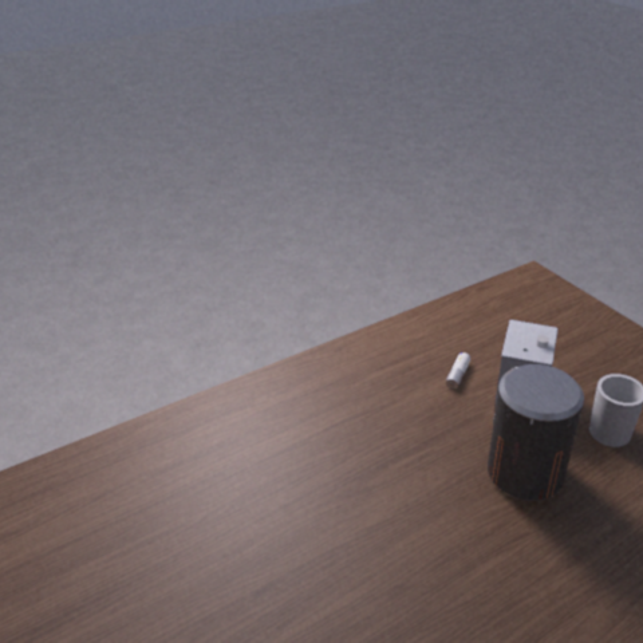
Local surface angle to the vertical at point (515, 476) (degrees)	0
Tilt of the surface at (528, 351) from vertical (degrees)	89
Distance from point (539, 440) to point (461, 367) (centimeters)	19.9
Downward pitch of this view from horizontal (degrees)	36
